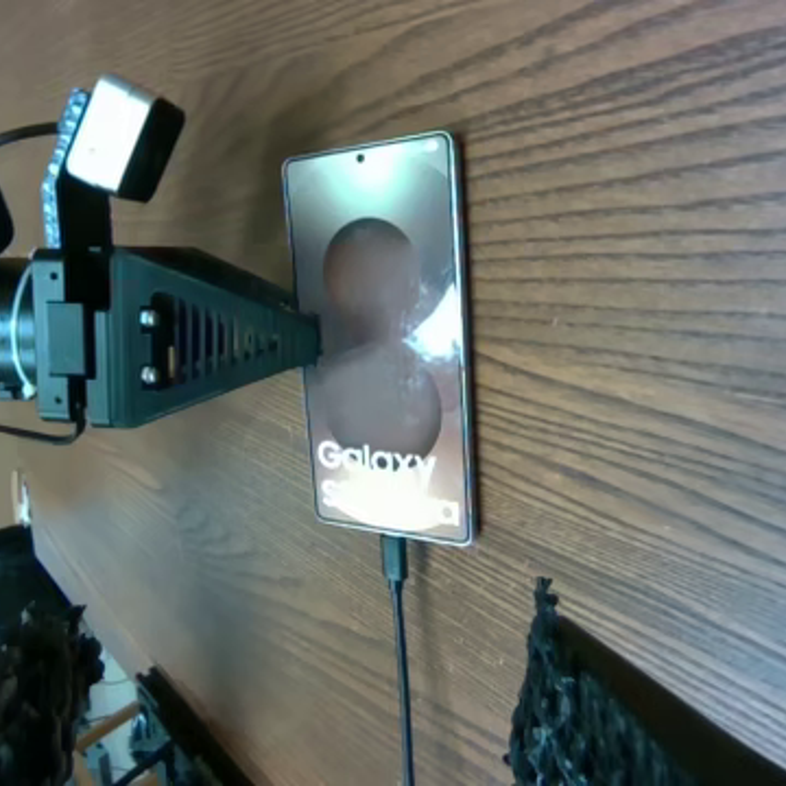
1. I need to point straight at the phone at (374, 228). How much left/right, how much up/down? (in cm)
right: 2.6 cm, then up: 0.9 cm
2. Tell me how much farther the gripper must advance to line up with the phone at (374, 228). (in cm)
about 22.6 cm
